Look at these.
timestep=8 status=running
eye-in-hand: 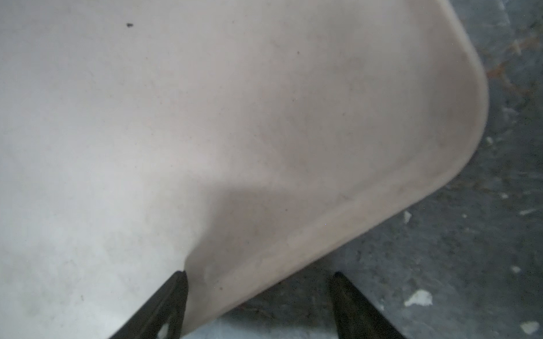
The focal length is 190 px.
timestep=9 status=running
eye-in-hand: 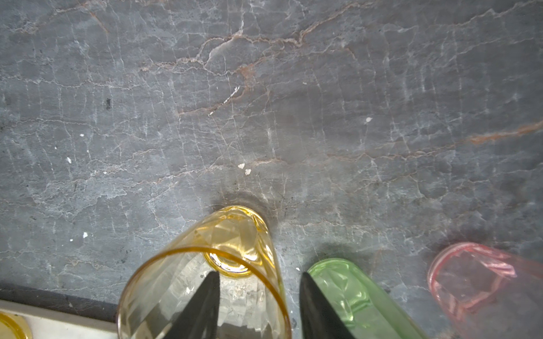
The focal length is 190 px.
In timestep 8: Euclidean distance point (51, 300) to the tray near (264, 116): 14 cm
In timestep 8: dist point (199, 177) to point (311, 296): 8 cm
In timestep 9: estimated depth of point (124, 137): 17 cm
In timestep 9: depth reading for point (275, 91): 16 cm
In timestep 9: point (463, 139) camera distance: 16 cm
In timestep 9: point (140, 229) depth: 18 cm
